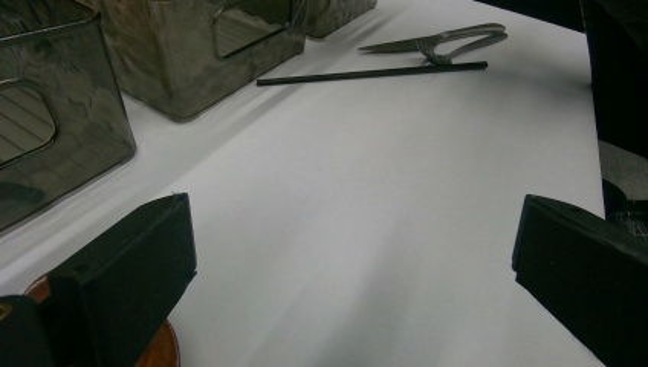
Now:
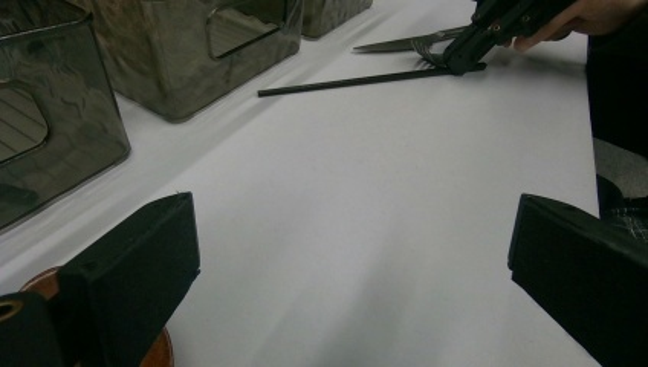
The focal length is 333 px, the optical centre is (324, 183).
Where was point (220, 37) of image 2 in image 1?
[226, 37]
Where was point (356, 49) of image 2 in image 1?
[361, 50]
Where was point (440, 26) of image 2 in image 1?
[445, 28]
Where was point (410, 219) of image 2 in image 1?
[414, 220]
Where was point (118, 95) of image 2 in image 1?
[124, 95]
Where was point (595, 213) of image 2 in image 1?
[601, 214]
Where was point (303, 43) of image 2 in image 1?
[308, 43]
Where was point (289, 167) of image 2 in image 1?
[294, 167]
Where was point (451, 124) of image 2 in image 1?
[456, 125]
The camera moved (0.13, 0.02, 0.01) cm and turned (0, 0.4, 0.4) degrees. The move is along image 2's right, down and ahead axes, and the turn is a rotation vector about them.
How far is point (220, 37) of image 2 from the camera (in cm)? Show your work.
In image 1: (226, 37)
Lens distortion: small
With the camera's turn undone = (226, 37) rotated by (0, -0.4, -0.4) degrees = (222, 37)
Disparity in x = 222 − 220 = 2 px, too small to triangulate
Estimated depth ≈ 30.2 cm
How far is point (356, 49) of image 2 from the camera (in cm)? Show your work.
In image 1: (361, 50)
Lens distortion: small
With the camera's turn undone = (361, 50) rotated by (0, -0.4, -0.4) degrees = (358, 50)
Disparity in x = 358 − 356 = 2 px, too small to triangulate
Estimated depth ≈ 32.8 cm
